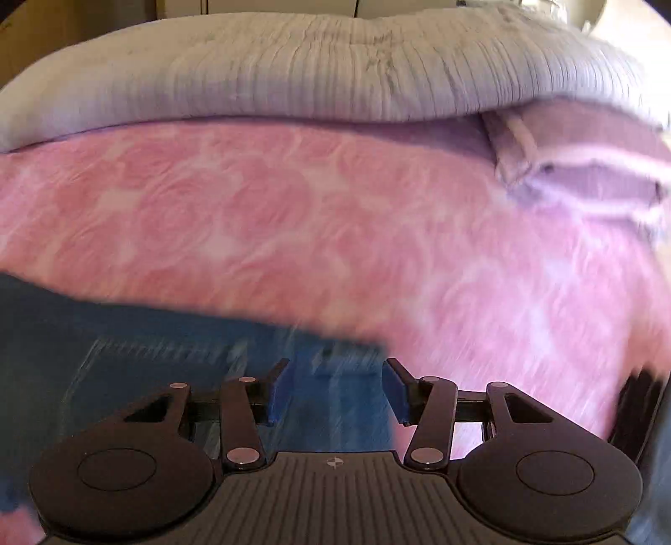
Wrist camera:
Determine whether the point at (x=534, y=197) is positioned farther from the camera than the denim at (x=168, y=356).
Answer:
Yep.
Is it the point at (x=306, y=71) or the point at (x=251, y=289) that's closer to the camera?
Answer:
The point at (x=251, y=289).
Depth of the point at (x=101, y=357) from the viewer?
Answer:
Around 9.5 in.
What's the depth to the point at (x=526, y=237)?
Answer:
Around 15.5 in.
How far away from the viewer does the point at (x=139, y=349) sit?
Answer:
Around 9.9 in.
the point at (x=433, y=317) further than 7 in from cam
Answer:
Yep.
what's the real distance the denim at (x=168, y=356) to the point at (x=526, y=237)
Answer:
Around 19.3 in.
